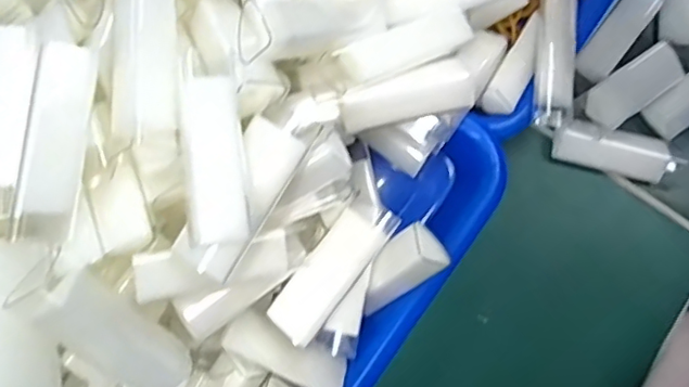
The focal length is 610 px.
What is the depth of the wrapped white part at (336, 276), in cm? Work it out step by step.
Endpoints: (387, 213), (290, 341)
Real size ≈ 6.6 cm
Apparent size = √((387 − 290)² + (341 − 213)²) = 161 px
Depth = focal length × real size ÷ apparent size = 610 × 6.6 ÷ 161 = 25.0 cm
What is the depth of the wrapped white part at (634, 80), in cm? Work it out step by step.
Endpoints: (588, 119), (677, 56)
Real size ≈ 5.6 cm
Apparent size = √((677 − 588)² + (119 − 56)²) = 109 px
Depth = focal length × real size ÷ apparent size = 610 × 5.6 ÷ 109 = 31.3 cm
